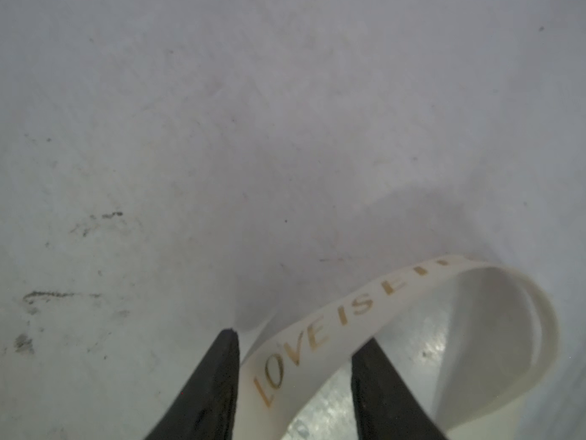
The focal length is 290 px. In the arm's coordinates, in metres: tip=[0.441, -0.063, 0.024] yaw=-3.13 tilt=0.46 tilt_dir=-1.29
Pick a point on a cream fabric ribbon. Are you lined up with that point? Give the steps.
Cream fabric ribbon: at (286, 370)
Going straight down, the gripper lands at: (287, 343)
Offset right in the image ≈ 0.001 m
Offset up in the image ≈ -0.002 m
Image right, in the arm's axes = (cos(yaw), sin(yaw)) = (cos(-3.13), sin(-3.13)) = (-1.000, -0.012)
Image up, in the arm's axes = (-sin(yaw), cos(yaw)) = (0.012, -1.000)
Move = offset right × image right + offset up × image up = 0.001 × (-1.000, -0.012) + (-0.002) × (0.012, -1.000) = (-0.001, 0.002) m
Target = tip + move = (0.441, -0.063) + (-0.001, 0.002) = (0.440, -0.061) m
Length of the move = √((-0.001)² + 0.002²) = 0.002 m
Lined up (within 0.02 m)? 0.002 < 0.02, so yes
